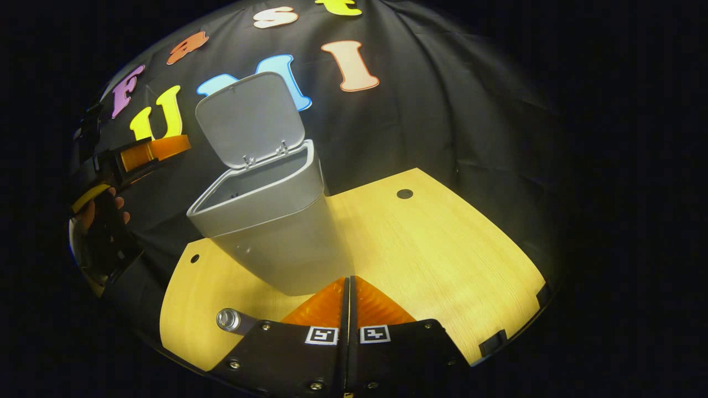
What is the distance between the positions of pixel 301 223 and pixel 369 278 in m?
0.221

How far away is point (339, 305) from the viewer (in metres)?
0.098

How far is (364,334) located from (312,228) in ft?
0.575

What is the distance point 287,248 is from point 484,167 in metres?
0.796

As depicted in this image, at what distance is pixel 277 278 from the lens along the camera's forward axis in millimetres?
268

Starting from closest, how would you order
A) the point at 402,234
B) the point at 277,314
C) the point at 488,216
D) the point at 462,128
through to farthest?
the point at 277,314, the point at 402,234, the point at 462,128, the point at 488,216

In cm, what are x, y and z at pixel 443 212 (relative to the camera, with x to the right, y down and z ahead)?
(26.3, 2.9, 45.4)

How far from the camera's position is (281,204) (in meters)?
0.186

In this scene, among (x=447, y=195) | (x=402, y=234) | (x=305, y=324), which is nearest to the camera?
(x=305, y=324)

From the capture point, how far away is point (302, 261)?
25.3 cm

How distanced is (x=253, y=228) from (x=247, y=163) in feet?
0.669

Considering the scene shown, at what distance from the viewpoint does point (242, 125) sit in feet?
0.865

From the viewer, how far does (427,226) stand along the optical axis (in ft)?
1.399

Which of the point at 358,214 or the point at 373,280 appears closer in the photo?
the point at 373,280

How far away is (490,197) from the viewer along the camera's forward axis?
623 mm

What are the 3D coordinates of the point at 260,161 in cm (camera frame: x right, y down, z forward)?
(-18.7, -9.9, 32.3)

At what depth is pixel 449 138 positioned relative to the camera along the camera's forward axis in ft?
2.197

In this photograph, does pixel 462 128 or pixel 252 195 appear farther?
pixel 462 128

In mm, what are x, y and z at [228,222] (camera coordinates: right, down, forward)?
(-152, 27, 182)

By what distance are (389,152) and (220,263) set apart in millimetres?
795

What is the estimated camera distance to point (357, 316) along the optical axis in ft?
0.277

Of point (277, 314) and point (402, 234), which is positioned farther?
point (402, 234)

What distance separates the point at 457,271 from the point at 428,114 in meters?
0.675
